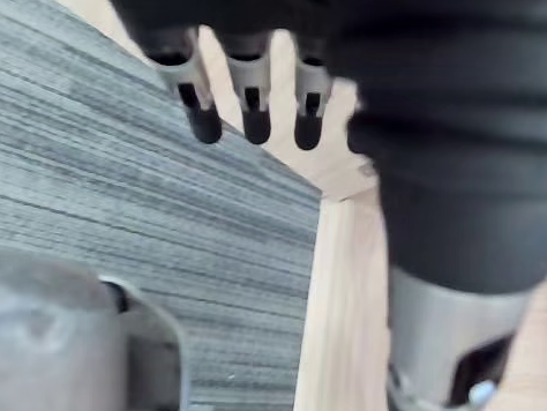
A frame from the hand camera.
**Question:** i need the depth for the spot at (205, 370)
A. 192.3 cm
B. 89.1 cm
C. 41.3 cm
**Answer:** C

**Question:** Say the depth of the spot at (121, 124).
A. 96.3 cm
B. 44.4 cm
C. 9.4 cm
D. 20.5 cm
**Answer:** B

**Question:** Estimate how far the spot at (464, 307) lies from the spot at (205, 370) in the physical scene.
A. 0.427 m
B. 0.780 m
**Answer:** A

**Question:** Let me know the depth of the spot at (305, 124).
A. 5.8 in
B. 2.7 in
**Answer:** A

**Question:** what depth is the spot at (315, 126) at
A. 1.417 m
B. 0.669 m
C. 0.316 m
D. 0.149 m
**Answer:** D

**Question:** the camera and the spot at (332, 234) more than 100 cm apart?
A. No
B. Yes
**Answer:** A

